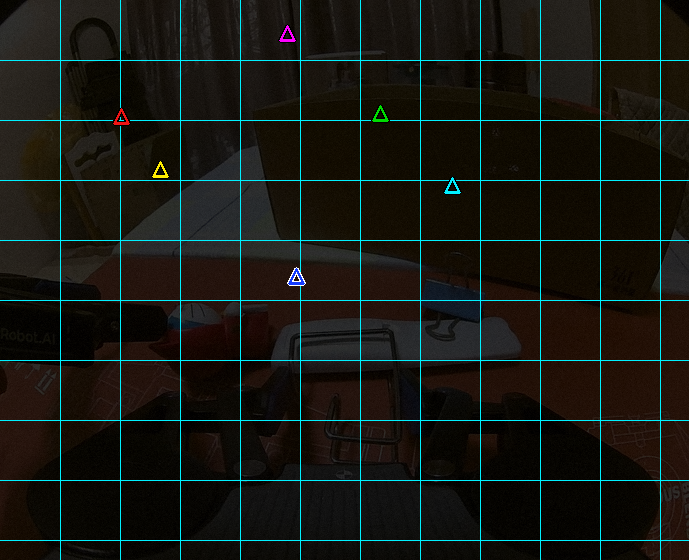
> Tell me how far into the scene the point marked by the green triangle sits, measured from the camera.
18.9 cm
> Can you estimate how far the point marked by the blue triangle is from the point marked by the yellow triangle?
99.5 cm
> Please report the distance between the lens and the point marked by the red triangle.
126.3 cm
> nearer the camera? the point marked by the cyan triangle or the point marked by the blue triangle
The point marked by the cyan triangle
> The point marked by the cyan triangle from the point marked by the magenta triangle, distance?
142.6 cm
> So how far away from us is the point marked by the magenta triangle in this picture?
105.9 cm
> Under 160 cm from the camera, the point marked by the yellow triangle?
Yes
